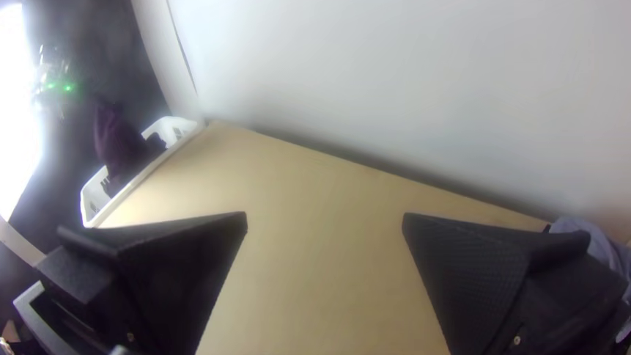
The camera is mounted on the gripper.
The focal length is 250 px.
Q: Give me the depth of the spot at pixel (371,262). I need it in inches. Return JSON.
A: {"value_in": 16.1}
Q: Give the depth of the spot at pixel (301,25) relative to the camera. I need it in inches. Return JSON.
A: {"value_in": 21.1}
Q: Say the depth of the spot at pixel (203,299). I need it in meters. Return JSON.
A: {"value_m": 0.073}
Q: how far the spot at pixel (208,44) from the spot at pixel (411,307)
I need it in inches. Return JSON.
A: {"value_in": 39.9}
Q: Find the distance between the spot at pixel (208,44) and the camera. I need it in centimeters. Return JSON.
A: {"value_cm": 80.0}
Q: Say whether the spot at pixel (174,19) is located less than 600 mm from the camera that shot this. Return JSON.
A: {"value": false}
